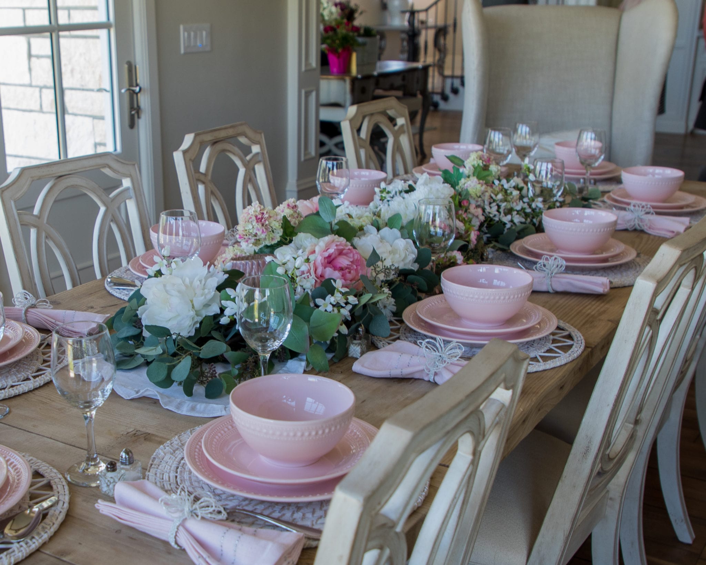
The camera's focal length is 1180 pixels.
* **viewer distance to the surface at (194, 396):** 1.8 meters
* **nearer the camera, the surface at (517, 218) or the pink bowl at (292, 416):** The pink bowl at (292, 416)
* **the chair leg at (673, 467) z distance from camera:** 2.8 meters
